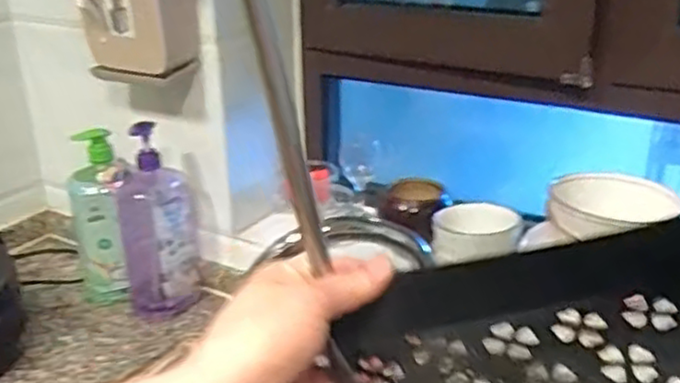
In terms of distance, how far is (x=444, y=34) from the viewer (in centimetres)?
117.4

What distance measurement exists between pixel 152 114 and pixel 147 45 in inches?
5.05

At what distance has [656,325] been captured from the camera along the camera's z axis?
0.380 m

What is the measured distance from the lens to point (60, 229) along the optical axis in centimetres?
136.8

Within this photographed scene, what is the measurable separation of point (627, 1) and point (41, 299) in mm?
978

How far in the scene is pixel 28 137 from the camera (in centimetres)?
134.5

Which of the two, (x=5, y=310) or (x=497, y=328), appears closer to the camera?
(x=497, y=328)

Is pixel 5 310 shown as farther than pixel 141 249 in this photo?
No

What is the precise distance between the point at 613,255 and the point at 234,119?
78.6 centimetres

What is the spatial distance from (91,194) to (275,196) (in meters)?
0.279

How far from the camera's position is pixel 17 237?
133.2 cm

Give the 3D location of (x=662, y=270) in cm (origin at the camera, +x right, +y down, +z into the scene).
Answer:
(18.0, 4.4, 39.8)

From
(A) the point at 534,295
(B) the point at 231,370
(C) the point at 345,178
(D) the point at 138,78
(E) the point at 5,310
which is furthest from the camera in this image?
(C) the point at 345,178

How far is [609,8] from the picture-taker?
915 millimetres

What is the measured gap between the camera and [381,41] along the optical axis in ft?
3.826

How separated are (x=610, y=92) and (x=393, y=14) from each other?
0.354 metres

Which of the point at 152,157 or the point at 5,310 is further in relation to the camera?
the point at 152,157

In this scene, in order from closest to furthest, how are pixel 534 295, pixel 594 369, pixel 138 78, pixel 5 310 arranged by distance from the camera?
1. pixel 594 369
2. pixel 534 295
3. pixel 5 310
4. pixel 138 78

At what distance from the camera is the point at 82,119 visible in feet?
4.097

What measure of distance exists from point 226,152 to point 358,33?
28.5cm

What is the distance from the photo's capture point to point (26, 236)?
1.347 metres

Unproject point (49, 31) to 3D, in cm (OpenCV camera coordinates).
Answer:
(-50.1, -27.5, 122.9)

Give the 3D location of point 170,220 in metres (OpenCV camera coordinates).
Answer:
(-0.253, 0.044, 1.070)
